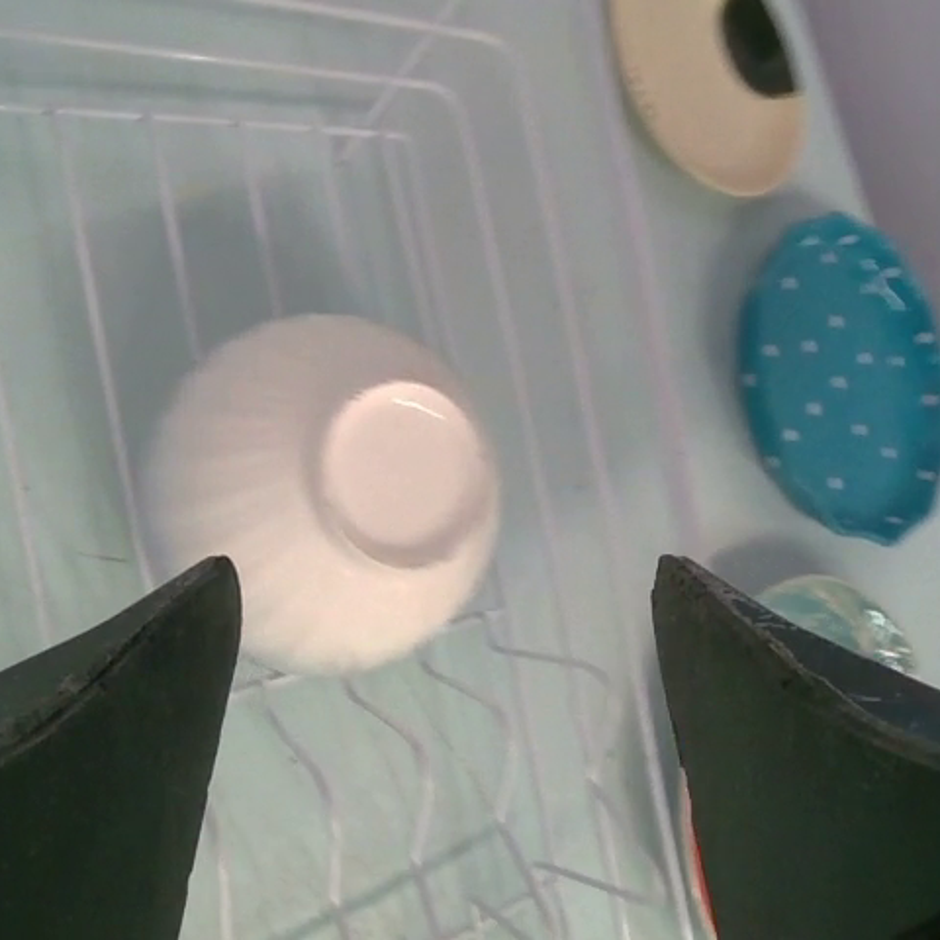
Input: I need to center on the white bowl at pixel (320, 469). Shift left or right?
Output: Left, judging by the image.
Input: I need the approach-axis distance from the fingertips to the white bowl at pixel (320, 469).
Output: Around 58 millimetres to go.
